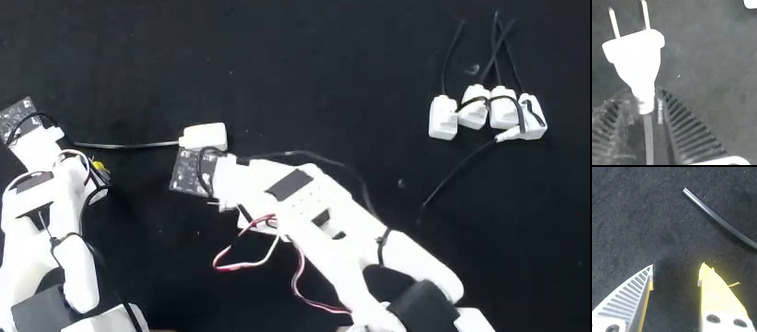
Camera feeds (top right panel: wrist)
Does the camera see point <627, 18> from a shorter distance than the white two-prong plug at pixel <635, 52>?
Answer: nope
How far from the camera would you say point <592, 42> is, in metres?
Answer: About 0.128 m.
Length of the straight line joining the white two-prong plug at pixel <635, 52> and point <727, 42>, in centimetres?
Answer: The distance is about 6.9 cm.
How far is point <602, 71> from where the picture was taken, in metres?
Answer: 0.133 m, roughly.
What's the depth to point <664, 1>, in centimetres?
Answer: It's 13.3 cm away.
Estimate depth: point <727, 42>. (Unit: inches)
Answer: Point <727, 42> sits about 5.9 in away.
